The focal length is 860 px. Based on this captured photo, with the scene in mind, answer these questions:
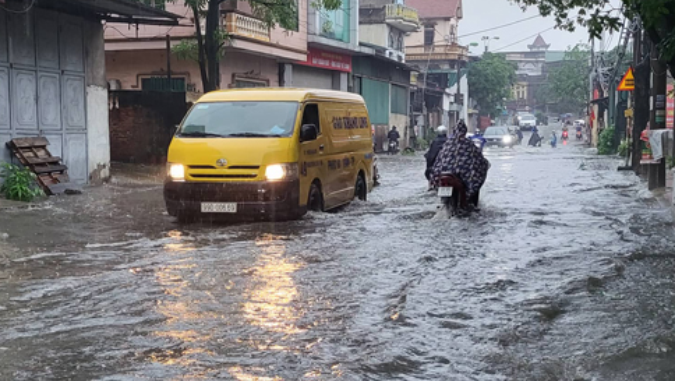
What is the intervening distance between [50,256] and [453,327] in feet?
17.0

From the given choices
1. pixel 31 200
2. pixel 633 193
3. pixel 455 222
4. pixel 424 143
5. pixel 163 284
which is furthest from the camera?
pixel 424 143

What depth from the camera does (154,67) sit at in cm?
2715

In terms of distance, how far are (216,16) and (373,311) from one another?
15500 millimetres

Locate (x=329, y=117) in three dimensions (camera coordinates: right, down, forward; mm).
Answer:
(-122, -1145, 13658)

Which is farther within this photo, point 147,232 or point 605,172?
point 605,172

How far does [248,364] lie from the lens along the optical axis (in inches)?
206

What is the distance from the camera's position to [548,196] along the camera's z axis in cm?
1810

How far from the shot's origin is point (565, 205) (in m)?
15.8

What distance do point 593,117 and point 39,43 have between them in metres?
48.2

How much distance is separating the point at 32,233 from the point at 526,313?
7.23 metres

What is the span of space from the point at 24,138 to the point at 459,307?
12070 mm

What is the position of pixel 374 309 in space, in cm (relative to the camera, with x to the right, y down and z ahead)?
(30, 95, 691)

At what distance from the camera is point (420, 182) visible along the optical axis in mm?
23045

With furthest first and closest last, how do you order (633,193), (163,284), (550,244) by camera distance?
(633,193)
(550,244)
(163,284)

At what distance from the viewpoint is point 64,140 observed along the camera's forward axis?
18.3 meters

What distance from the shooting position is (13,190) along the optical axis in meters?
15.0

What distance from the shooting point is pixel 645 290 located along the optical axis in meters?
7.56

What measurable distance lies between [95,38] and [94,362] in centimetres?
1561

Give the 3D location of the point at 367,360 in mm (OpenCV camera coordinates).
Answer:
(188, 1068, 5381)

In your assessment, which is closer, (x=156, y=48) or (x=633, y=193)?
(x=633, y=193)

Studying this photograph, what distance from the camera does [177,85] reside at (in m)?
26.0
